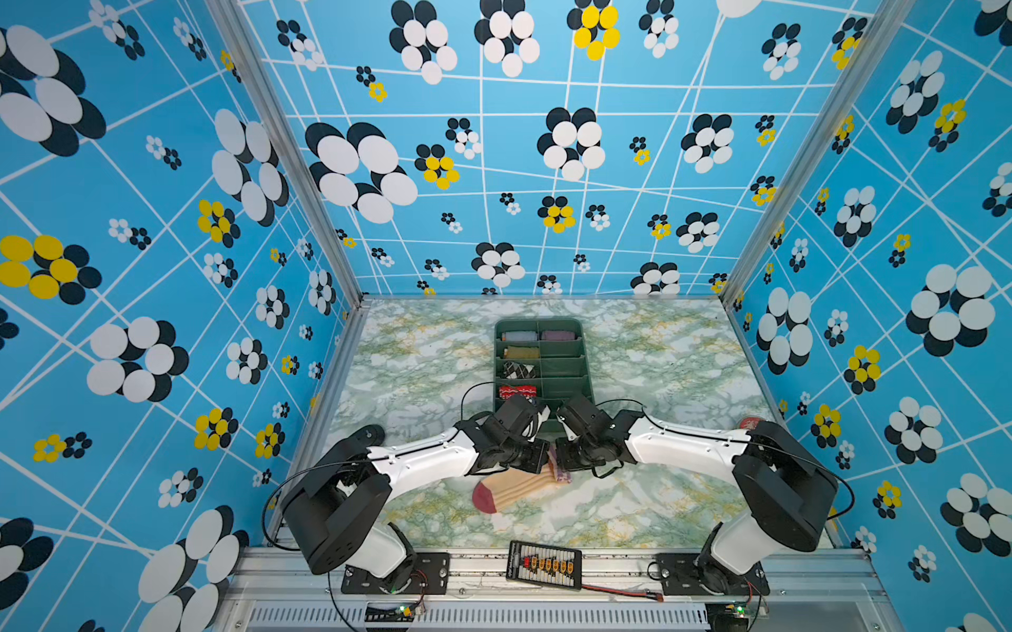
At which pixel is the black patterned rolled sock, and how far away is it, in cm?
(515, 371), 97.7 cm
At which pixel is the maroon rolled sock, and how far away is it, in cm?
(548, 335), 105.4 cm
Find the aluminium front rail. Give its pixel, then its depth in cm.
(614, 592), 72.7 cm
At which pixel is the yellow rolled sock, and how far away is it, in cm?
(513, 352), 101.0 cm
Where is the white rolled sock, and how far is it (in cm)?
(515, 335), 105.3 cm
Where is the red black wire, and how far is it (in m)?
(658, 597), 0.721 m
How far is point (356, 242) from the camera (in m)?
1.111
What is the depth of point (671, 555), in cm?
76.7
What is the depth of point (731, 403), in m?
0.987
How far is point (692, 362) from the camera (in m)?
1.070
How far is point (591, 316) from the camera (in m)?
1.176
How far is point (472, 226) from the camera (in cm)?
107.7
